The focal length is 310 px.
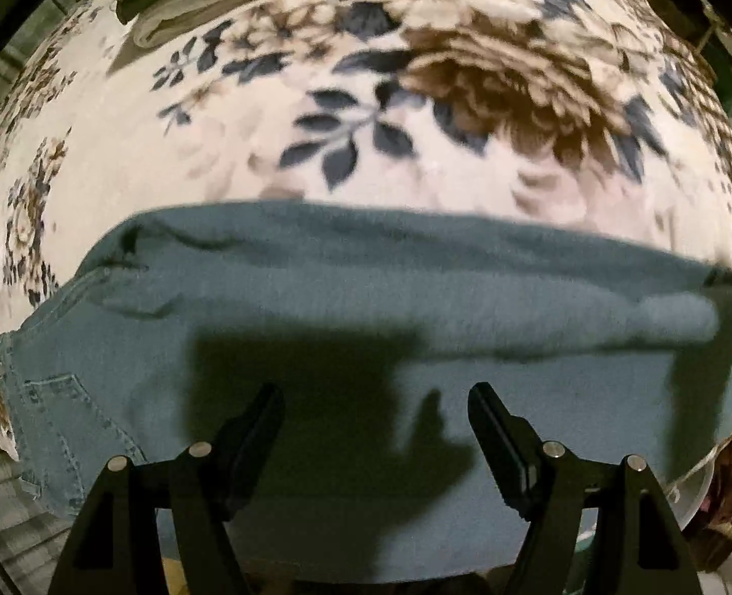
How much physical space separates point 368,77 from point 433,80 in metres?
0.043

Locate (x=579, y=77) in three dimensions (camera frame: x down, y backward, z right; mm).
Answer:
(-180, -156, 170)

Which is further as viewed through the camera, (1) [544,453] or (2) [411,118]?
(2) [411,118]

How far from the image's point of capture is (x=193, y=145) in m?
0.172

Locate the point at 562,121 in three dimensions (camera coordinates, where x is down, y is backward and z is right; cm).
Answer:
(-12.0, -15.3, 13.2)

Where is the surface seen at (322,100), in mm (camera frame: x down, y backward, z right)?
(-126, -169, -29)

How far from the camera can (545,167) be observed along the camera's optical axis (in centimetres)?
15.2

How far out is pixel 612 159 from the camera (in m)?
0.149

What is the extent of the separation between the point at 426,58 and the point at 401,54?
1.8 cm

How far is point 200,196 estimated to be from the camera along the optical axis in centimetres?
16.5

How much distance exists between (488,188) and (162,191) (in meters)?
0.206

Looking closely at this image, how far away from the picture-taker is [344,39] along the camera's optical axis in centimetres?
17.5

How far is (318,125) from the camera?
0.545 feet

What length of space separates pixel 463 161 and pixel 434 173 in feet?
0.064

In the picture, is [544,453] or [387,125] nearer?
[544,453]

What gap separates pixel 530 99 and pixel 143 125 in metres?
0.301

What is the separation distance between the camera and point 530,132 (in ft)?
0.505

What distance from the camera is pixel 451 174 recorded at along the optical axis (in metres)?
0.157

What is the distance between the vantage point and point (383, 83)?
0.167 meters

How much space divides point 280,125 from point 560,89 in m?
0.202
